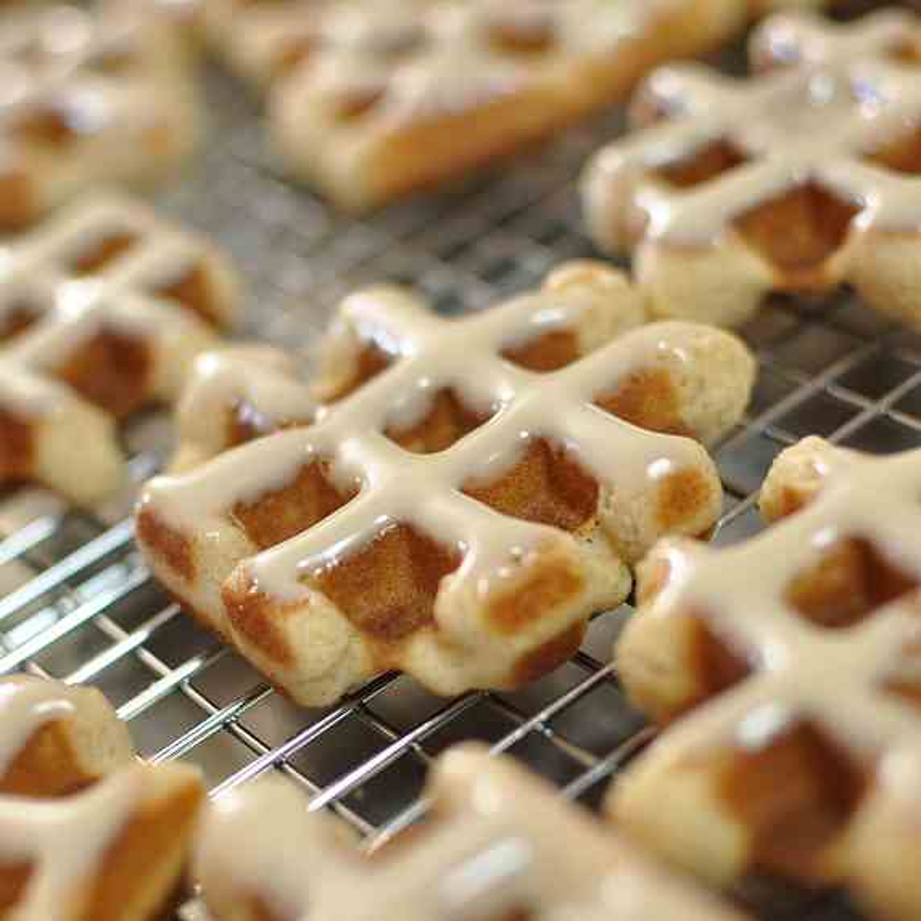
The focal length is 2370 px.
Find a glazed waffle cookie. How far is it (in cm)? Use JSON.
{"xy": [441, 487], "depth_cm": 26.1}
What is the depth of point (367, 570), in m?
0.259
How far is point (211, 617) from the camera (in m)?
0.271
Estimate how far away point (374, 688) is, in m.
0.262
